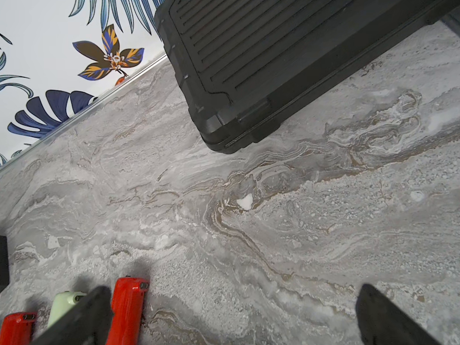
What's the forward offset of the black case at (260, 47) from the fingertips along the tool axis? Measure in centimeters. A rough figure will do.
25 cm forward.
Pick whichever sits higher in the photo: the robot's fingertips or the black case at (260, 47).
In the photo, the black case at (260, 47) appears higher than the robot's fingertips.
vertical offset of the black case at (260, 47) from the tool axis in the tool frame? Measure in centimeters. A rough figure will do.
It's 6 cm up in the gripper's frame.
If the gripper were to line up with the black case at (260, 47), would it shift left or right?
The answer is right.
